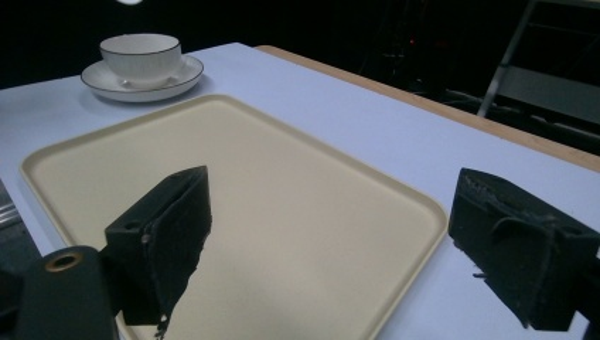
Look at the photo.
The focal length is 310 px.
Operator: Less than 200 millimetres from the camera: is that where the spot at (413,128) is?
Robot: no
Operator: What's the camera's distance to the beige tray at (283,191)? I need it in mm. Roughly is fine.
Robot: The beige tray at (283,191) sits 320 millimetres from the camera.
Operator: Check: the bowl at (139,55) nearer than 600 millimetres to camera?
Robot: yes
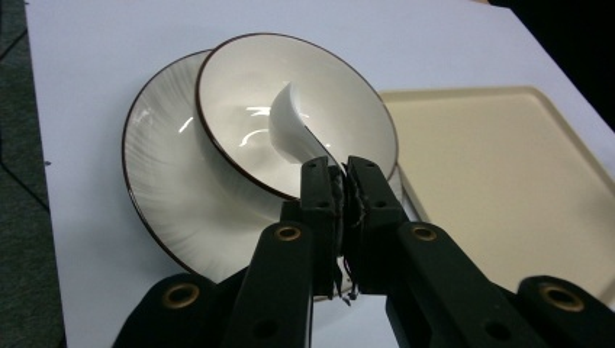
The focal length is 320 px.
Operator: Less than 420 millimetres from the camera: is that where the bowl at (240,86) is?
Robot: yes
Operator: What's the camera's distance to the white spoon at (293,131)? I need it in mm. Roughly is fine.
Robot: The white spoon at (293,131) sits 141 millimetres from the camera.
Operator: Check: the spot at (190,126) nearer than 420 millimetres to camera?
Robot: yes
